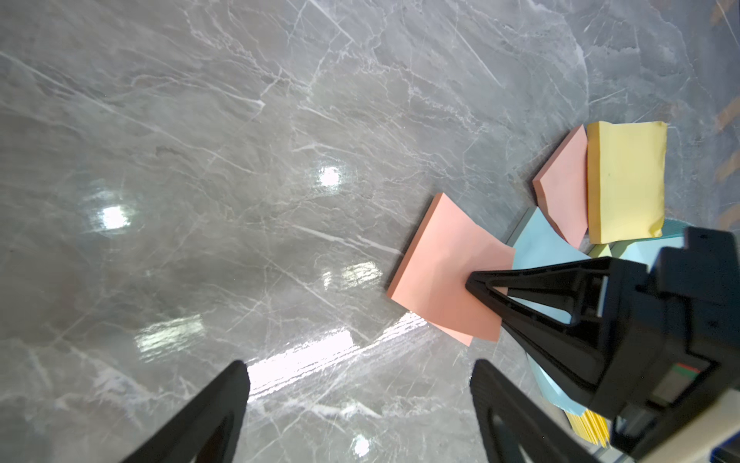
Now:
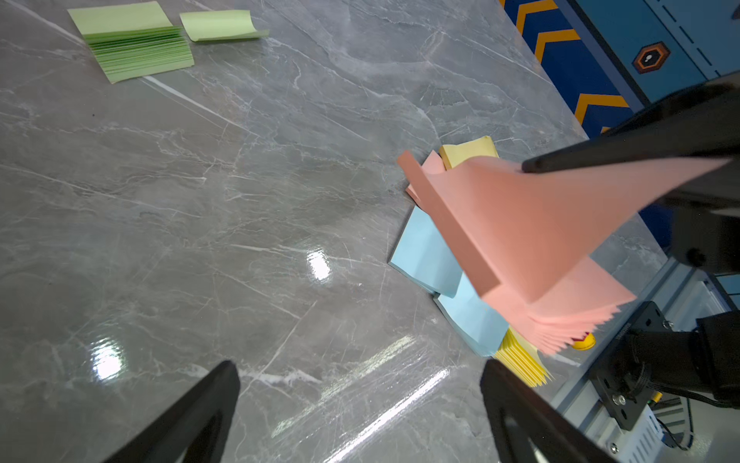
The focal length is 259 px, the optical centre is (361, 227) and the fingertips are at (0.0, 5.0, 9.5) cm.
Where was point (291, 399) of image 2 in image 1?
[344, 435]
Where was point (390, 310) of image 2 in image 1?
[471, 340]
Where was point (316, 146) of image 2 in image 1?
[432, 81]
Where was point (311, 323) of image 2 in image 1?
[381, 347]
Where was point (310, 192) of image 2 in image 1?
[411, 159]
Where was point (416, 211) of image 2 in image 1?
[536, 215]
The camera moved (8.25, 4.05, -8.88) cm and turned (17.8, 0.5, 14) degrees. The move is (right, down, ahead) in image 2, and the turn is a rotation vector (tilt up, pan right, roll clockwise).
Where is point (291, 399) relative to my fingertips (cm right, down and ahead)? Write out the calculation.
Same point in image 1: (344, 435)
Lens distortion: small
Corrected for the turn = (344, 435) rotated by (-17.8, -0.5, -14) degrees = (419, 615)
Shift in y = 615 - 399 = 216 px
Pixels from centre = 615 - 227 = 388 px
Depth = (focal length × move down - pixels from centre × move ahead) / shift = (259 × 4.05 - 388 × (-8.88)) / 216 = (1048.95 - (-3445.44)) / 216 = 4494.39 / 216 = 20.8 cm
Right of the camera ≈ -5.7 cm
Down from the camera ≈ 13.0 cm
From the fingertips = (right, down, depth) - fingertips = (-5.7, 13.0, 20.8) - (0.0, 5.0, 9.5) = (-5.7, 8.0, 11.3) cm
Between the fingers? no
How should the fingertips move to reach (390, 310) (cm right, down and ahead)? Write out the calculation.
Same point in image 1: (471, 340)
Lens distortion: small
Corrected for the turn = (471, 340) rotated by (-17.8, -0.5, -14) degrees = (529, 414)
Shift in x = 529 - 390 = 139 px
Pixels from centre = 529 - 361 = 168 px
Depth = (focal length × move right - pixels from centre × move ahead) / shift = (259 × 8.25 - 168 × (-8.88)) / 139 = (2136.75 - (-1491.84)) / 139 = 3628.59 / 139 = 26.1 cm
Right of the camera ≈ 2.9 cm
Down from the camera ≈ 7.9 cm
From the fingertips = (right, down, depth) - fingertips = (2.9, 7.9, 26.1) - (0.0, 5.0, 9.5) = (2.9, 2.9, 16.6) cm
Between the fingers? no
